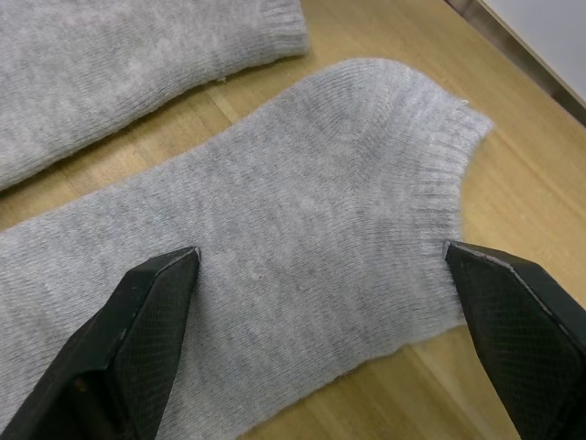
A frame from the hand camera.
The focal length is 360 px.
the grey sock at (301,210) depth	10.2 centimeters
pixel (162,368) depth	7.3 centimeters
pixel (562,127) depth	13.0 centimeters
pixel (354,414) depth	9.5 centimeters
